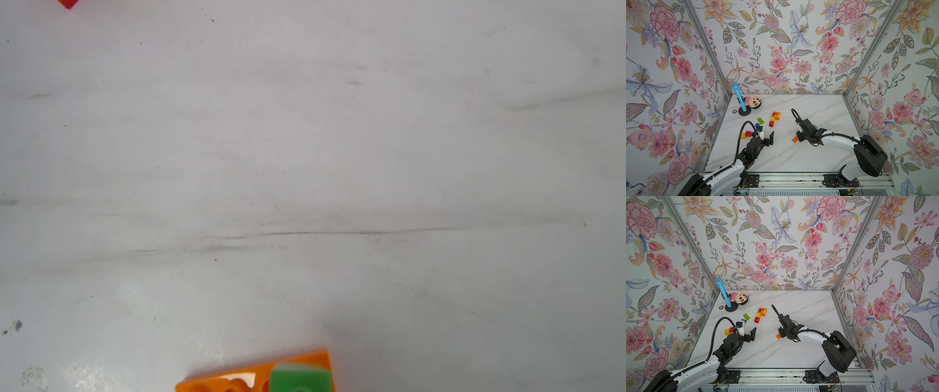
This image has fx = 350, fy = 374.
Query: For pixel (49, 1) and pixel (9, 255), how much farther from the camera is the first in centimetres? Just the number.
Result: 3.1
Query: At what distance from the camera does pixel (452, 290) appear in centimetres? Just the number.
Result: 14.8
Query: Okay, pixel (565, 351) versus pixel (604, 90): which one's closer to the camera?
Result: pixel (565, 351)
Query: What's the distance between pixel (565, 351) and pixel (279, 344) in centimetres? Just the number.
Result: 11.7
